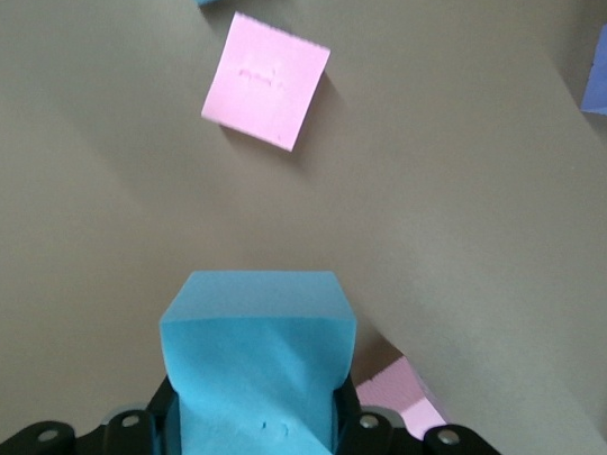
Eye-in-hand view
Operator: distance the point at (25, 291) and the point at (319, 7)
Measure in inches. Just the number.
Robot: 12.5
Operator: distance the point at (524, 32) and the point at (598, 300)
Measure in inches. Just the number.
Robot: 8.6
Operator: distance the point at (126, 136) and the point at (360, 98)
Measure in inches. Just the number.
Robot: 6.9
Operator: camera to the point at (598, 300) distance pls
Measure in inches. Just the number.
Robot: 14.1
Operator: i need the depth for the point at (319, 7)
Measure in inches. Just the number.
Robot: 12.2
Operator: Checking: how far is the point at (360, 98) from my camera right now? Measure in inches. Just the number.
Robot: 12.7
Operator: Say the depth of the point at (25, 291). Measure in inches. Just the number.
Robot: 13.5
